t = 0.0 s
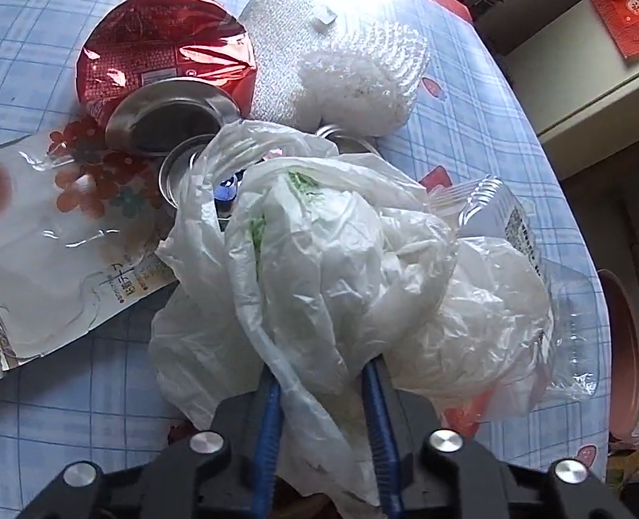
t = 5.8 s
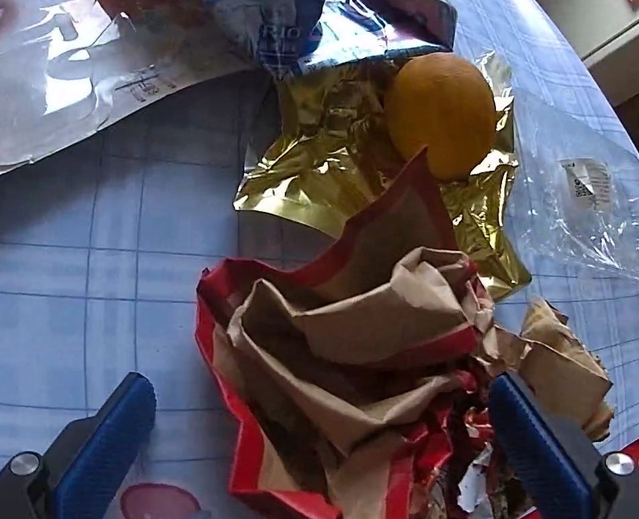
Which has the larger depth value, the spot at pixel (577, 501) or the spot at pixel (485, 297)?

The spot at pixel (485, 297) sits farther back.

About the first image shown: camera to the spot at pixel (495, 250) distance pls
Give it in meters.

Somewhere near 0.146 metres.

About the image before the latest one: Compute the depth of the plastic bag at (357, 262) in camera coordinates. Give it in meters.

About 0.105 metres from the camera.

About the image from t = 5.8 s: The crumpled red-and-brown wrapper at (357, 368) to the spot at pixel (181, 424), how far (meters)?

Somewhere around 0.060 metres.

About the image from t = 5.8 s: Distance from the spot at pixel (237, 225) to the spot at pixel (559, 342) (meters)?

0.122 metres or so.

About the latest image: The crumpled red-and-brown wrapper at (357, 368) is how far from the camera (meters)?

About 0.098 metres.

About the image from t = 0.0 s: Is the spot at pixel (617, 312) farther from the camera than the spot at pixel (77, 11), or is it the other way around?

The spot at pixel (617, 312) lies farther out.

